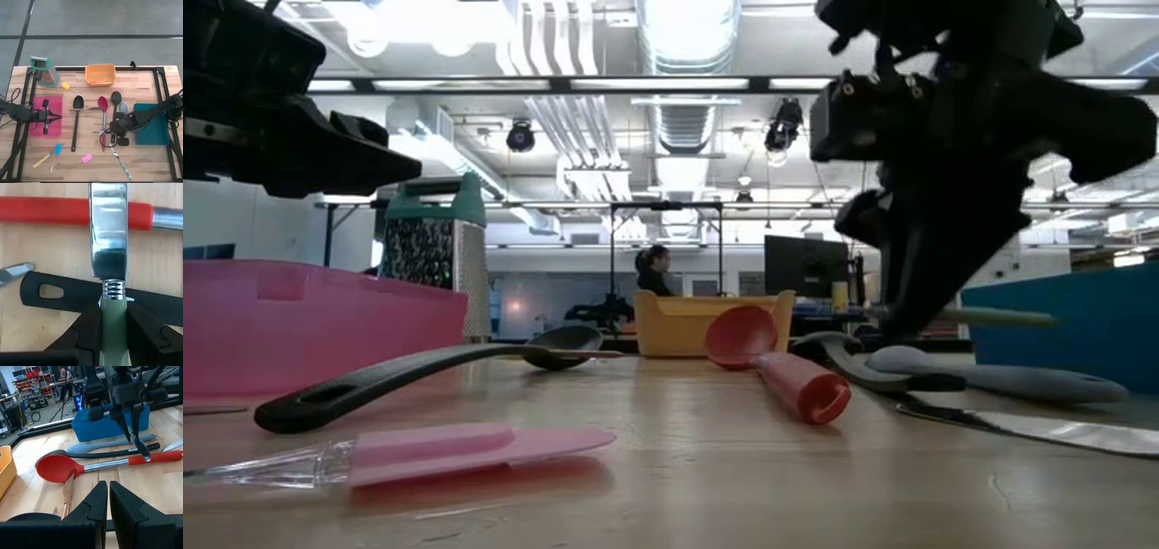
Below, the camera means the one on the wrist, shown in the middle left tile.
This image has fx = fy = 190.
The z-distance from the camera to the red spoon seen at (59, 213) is 13.1cm.
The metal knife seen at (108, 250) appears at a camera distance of 9.4cm.
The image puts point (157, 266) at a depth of 14.1cm.
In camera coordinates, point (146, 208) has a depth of 12.6cm.
